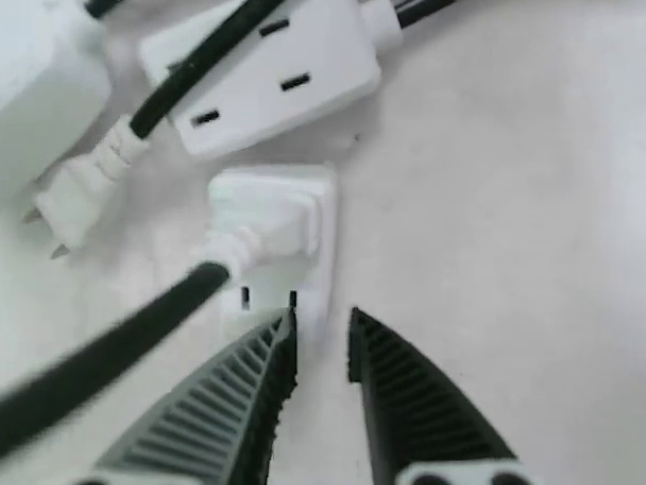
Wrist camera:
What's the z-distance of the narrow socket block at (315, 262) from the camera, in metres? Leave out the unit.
0.124

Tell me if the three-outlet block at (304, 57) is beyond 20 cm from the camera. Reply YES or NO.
NO

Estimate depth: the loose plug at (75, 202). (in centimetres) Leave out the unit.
12.4

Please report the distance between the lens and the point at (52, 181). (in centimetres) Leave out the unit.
12.3

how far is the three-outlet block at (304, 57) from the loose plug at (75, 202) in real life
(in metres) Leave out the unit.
0.069

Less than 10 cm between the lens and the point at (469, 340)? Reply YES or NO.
NO

